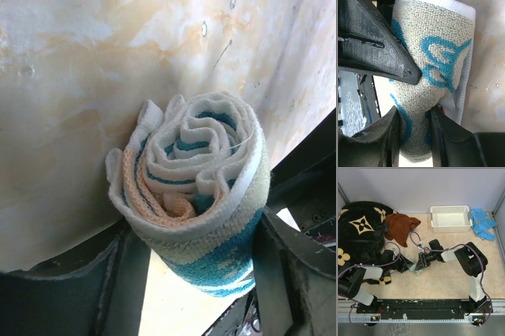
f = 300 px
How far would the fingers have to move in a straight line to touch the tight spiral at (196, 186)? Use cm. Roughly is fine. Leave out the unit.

5

